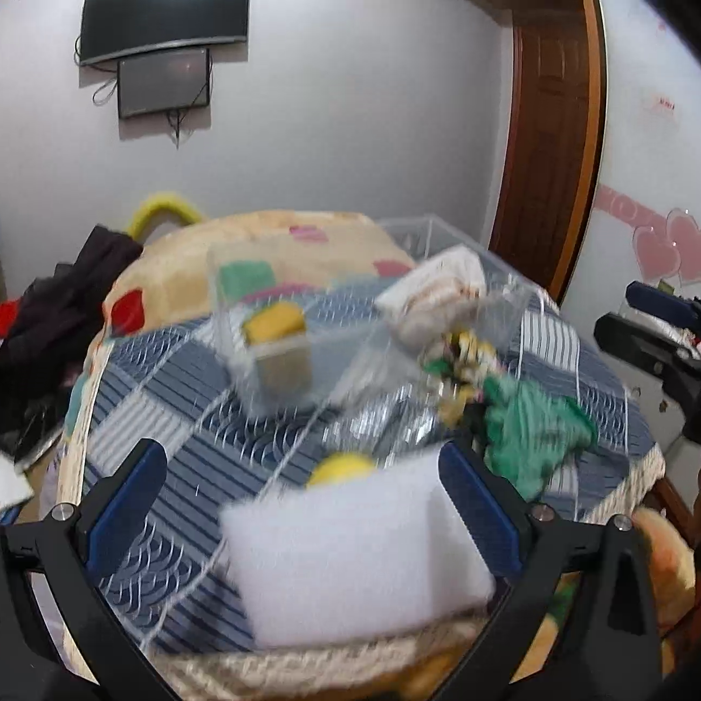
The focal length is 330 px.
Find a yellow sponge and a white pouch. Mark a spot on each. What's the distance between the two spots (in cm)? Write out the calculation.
Yellow sponge: pixel (275, 324), depth ≈ 21.5 cm
White pouch: pixel (438, 291), depth ≈ 23.0 cm
Gap in the image plane ≈ 12.1 cm
Depth gap = 23.0 - 21.5 = 1.5 cm
Distance = √(gap in the image plane² + depth gap²) = √(12.1² + 1.5²) = 12.2 cm
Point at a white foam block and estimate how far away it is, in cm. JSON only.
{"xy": [351, 561], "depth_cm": 11.3}
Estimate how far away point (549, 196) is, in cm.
144.1
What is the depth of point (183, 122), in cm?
113.0
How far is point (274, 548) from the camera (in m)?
0.125
